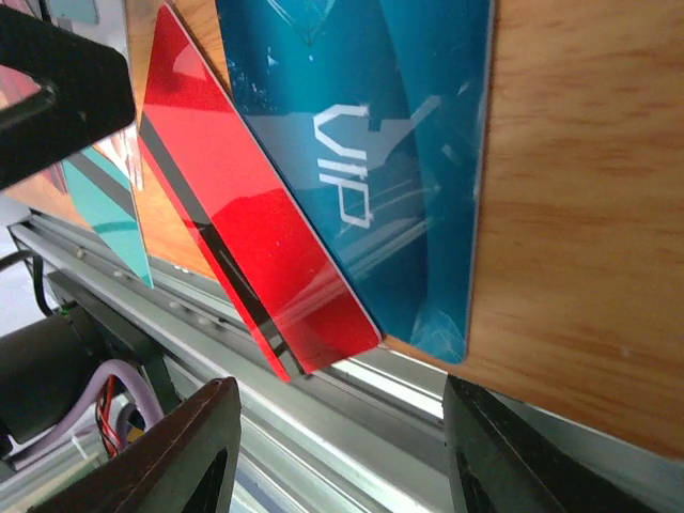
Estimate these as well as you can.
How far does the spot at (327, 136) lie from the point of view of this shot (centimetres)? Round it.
7 centimetres.

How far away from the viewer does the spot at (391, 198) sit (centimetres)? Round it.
7 centimetres.

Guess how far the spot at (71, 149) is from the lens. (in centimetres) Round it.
9 centimetres.

